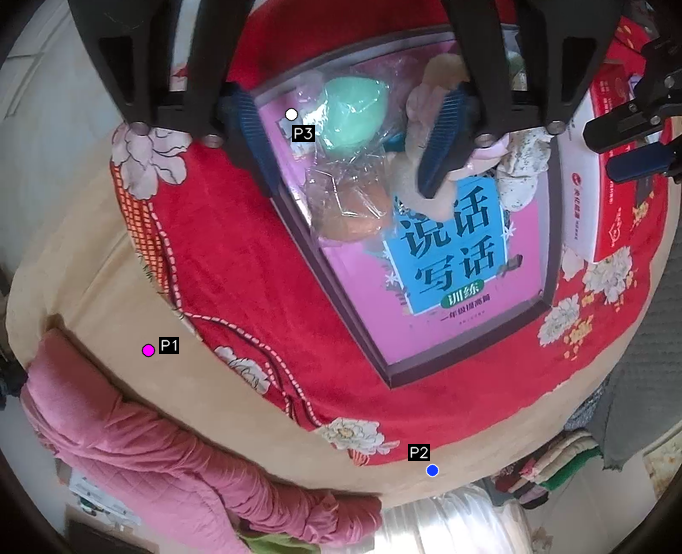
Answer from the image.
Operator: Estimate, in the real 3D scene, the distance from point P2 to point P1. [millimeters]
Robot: 868 mm.
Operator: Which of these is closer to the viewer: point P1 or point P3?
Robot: Point P3.
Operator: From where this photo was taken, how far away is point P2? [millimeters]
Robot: 628 mm.
